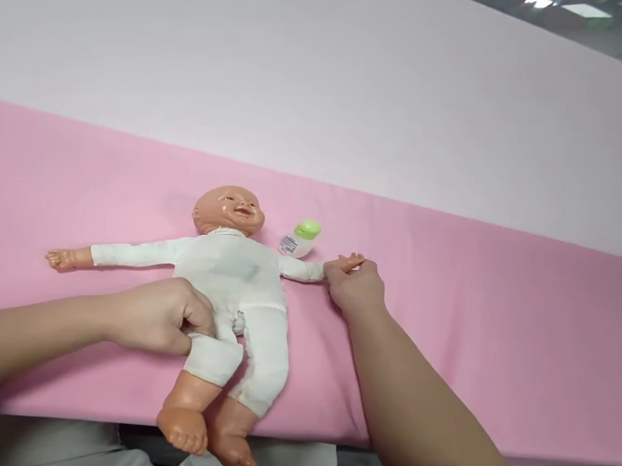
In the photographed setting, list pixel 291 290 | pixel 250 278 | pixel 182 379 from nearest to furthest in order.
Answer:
pixel 182 379 → pixel 250 278 → pixel 291 290

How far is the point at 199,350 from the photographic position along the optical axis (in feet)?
0.800

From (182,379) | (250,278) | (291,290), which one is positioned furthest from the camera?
(291,290)

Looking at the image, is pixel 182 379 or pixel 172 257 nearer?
pixel 182 379

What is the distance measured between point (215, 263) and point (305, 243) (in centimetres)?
19.9

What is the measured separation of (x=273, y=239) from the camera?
59.4 centimetres

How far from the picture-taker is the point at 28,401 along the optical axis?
0.196 m

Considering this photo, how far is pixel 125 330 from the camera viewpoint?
219 millimetres

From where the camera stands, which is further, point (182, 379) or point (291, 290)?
point (291, 290)

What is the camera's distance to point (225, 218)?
42.7cm

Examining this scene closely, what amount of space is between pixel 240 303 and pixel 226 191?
24.9 cm

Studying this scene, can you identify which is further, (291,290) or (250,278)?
(291,290)

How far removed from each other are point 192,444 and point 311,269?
0.357 m

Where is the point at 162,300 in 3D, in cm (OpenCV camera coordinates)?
(-13.5, 8.2, 23.6)

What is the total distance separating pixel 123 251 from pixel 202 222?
0.137 m

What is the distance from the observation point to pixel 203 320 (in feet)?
0.857

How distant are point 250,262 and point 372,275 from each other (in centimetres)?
19.6

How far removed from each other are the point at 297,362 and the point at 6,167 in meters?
0.649

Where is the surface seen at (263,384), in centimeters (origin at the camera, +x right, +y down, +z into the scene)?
(-4.6, 20.6, 27.4)

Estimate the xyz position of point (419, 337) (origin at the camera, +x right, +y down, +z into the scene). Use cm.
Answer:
(17.7, 23.8, 53.6)

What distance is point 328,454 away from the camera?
414 millimetres

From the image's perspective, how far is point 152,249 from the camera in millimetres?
385

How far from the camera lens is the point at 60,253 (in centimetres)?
31.7
